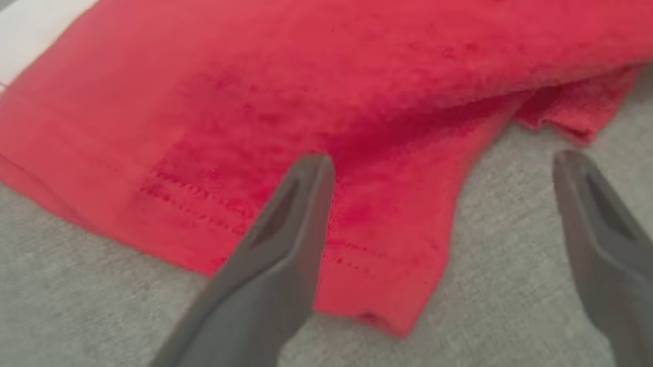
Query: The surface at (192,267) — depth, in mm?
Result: Depth: 144mm.
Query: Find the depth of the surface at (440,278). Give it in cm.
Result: It's roughly 13.6cm from the lens.
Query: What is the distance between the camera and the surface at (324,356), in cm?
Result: Depth: 13.5cm.
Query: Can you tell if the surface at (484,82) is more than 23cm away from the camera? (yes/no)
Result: no
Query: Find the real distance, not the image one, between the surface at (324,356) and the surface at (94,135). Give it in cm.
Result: About 8.1cm.
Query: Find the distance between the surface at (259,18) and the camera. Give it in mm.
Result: About 139mm.
